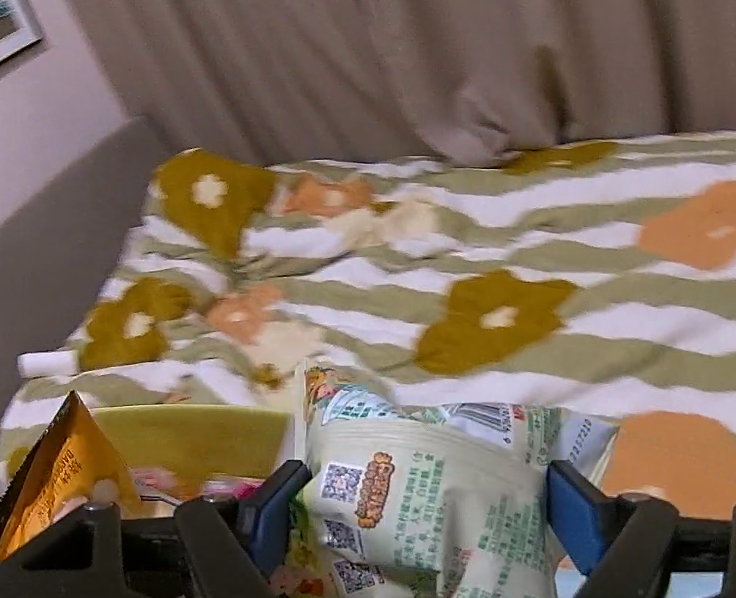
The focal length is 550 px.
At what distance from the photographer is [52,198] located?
1.283m

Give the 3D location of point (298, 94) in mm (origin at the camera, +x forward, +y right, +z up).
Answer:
(1439, -200, 570)

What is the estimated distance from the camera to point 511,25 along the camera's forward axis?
105.1 centimetres

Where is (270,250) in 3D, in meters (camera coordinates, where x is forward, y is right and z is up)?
(1.173, -0.213, 0.106)

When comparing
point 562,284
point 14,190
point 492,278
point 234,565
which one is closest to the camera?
point 234,565

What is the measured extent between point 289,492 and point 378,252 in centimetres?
94.5

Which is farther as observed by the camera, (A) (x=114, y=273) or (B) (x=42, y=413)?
(A) (x=114, y=273)

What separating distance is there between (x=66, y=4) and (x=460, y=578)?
1902 mm

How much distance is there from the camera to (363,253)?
41.99 inches

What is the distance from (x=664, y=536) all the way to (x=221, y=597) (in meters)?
0.068

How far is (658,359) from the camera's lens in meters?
0.630

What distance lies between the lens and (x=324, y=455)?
4.77 inches

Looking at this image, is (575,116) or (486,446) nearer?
(486,446)

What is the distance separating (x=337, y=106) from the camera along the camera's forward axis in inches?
56.17

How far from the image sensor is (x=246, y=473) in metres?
0.430

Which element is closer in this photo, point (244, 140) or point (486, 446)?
point (486, 446)

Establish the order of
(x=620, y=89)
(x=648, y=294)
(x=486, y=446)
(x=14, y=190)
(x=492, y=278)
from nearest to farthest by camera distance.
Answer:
1. (x=486, y=446)
2. (x=648, y=294)
3. (x=492, y=278)
4. (x=620, y=89)
5. (x=14, y=190)

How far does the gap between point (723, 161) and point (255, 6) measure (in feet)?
3.824

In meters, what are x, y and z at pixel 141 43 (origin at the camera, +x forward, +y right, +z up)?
(1.425, -0.697, 0.779)

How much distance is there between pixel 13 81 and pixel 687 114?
5.890ft

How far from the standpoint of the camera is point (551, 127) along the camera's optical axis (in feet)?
3.873

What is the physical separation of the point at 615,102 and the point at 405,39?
489mm

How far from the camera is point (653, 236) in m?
0.799
